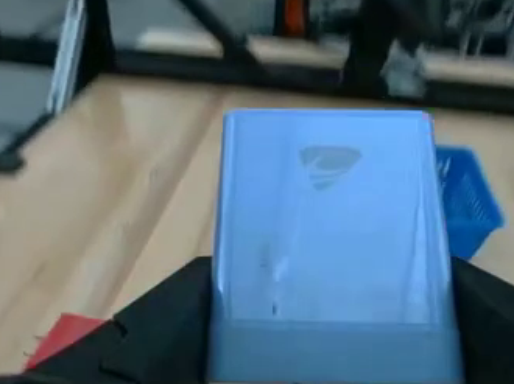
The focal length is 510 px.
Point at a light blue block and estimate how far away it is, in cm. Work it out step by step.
Location: (327, 226)
Edge pixels: (215, 244), (447, 249)
Size in the image = √((447 − 215)² + (249 − 244)²) = 232 px
Actual size ≈ 4.4 cm
Distance = focal length × actual size / size in the image = 510 × 4.4 / 232 = 9.7 cm
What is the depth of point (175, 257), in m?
0.418
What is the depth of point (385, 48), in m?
0.621
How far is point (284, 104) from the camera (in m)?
0.638
